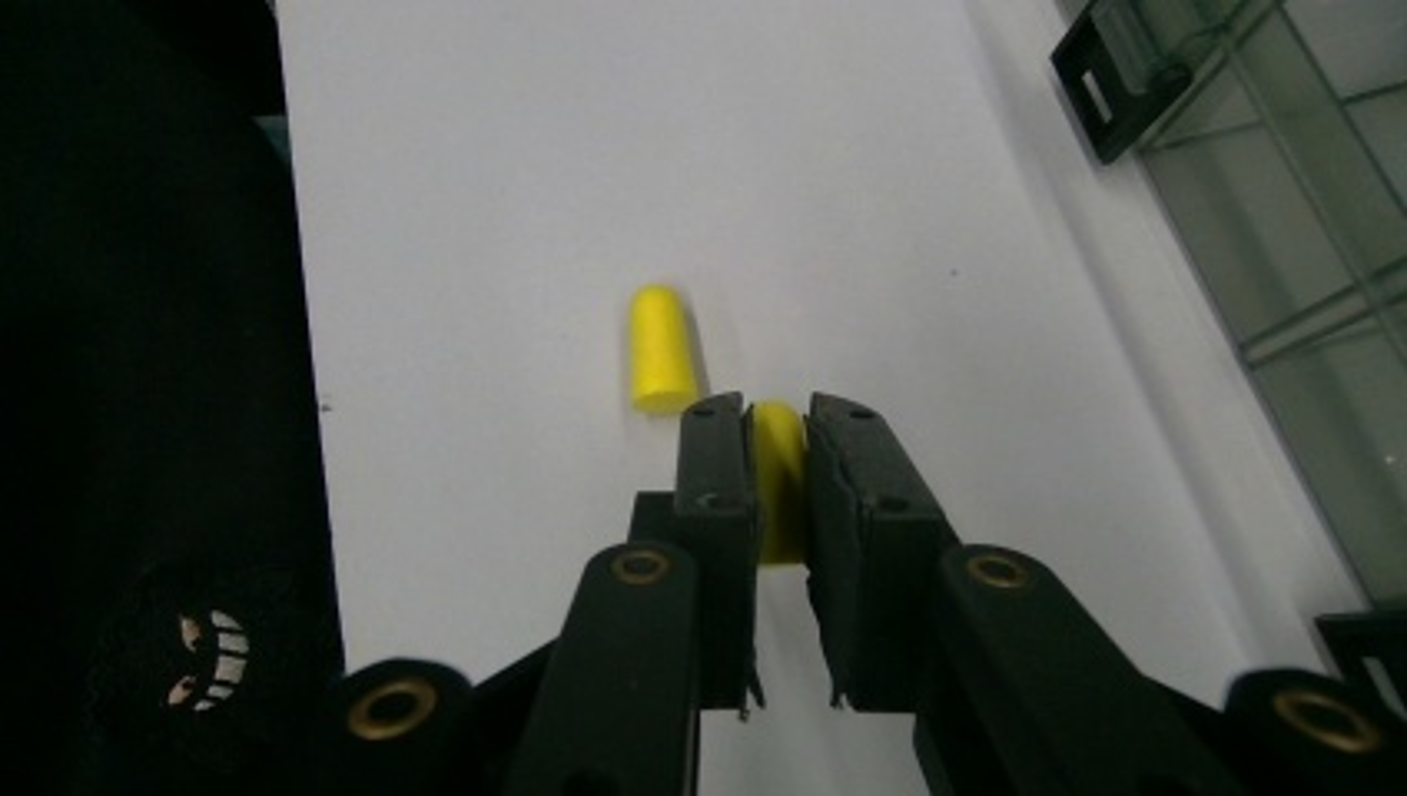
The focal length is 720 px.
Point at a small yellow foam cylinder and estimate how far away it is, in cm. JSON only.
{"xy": [662, 359], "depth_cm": 13.2}
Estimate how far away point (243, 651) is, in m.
0.17
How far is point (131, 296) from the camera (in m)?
0.19
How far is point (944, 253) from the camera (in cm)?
14.8
